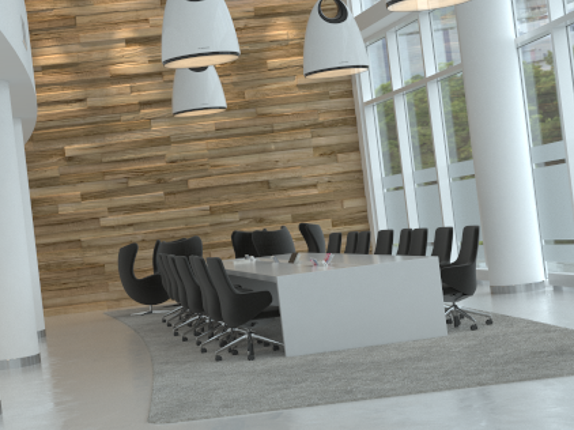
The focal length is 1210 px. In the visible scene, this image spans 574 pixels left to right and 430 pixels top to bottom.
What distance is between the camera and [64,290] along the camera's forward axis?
21647 mm

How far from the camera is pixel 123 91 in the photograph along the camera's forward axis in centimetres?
2184

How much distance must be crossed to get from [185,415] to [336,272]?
126 inches

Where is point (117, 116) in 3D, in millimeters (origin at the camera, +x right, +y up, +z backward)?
(-3093, 1800, -21850)

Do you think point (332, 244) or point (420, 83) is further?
point (420, 83)

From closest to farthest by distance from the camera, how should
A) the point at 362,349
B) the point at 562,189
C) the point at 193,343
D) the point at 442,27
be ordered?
the point at 362,349, the point at 193,343, the point at 562,189, the point at 442,27

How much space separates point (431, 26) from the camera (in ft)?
62.8

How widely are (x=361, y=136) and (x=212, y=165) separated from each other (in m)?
2.79

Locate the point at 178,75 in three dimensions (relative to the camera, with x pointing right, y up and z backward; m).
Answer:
(-1.71, 2.20, -18.97)

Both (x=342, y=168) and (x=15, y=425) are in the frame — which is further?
(x=342, y=168)

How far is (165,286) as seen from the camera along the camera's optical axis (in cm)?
1795

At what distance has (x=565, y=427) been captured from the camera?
250 inches

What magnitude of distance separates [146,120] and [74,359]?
9.59 m

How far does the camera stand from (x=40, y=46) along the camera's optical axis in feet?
71.1

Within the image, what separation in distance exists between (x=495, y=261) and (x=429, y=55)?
502 cm

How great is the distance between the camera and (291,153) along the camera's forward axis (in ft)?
73.2

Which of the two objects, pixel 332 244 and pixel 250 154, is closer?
pixel 332 244

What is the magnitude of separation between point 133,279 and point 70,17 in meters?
5.79

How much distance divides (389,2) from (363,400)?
4.58 m

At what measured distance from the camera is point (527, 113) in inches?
632

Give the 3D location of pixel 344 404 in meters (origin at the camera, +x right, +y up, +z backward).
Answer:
(0.37, -1.23, -7.86)

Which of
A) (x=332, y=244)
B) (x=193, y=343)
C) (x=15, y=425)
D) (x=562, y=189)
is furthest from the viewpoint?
(x=332, y=244)

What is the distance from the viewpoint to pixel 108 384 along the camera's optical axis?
10.4 metres
